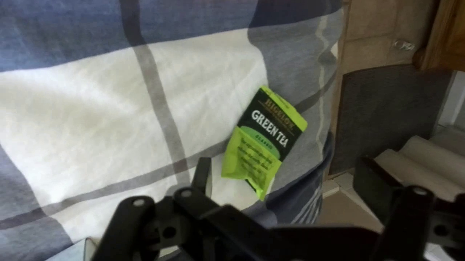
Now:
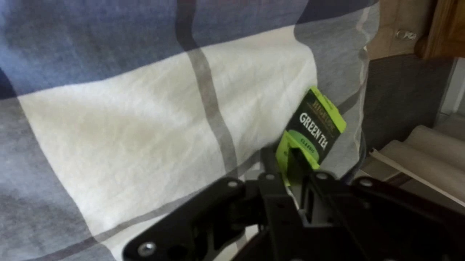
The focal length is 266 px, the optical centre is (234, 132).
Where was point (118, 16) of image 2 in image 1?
[64, 11]
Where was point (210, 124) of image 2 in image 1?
[156, 115]
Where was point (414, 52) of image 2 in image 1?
[412, 62]
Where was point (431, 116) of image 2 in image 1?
[427, 128]
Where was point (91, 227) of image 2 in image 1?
[38, 199]
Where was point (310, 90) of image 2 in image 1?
[260, 89]
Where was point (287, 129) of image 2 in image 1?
[238, 125]
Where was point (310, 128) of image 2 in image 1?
[265, 125]
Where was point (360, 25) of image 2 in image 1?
[320, 31]
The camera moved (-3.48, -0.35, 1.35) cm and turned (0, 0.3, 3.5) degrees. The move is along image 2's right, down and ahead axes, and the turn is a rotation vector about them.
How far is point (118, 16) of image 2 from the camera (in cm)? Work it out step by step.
Match in image 1: (64, 11)
Lens distortion: small
Without the rotation = (64, 11) rotated by (0, -0.3, -3.5) degrees = (55, 21)
Parallax in x = 55 - 118 = -63 px
Pixels from centre = 55 - 234 = -179 px
Depth = (focal length × move right - pixels from centre × move ahead) / parallax = (266 × (-3.48) - (-179) × 1.35) / (-63) = (-925.68 - (-241.65)) / (-63) = -684.03 / (-63) = 10.9 cm
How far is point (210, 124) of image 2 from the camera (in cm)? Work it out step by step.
Match in image 1: (156, 115)
Lens distortion: small
Without the rotation = (156, 115) rotated by (0, -0.3, -3.5) degrees = (154, 120)
Parallax in x = 154 - 210 = -56 px
Pixels from centre = 154 - 234 = -80 px
Depth = (focal length × move right - pixels from centre × move ahead) / parallax = (266 × (-3.48) - (-80) × 1.35) / (-56) = (-925.68 - (-108)) / (-56) = -817.68 / (-56) = 14.6 cm
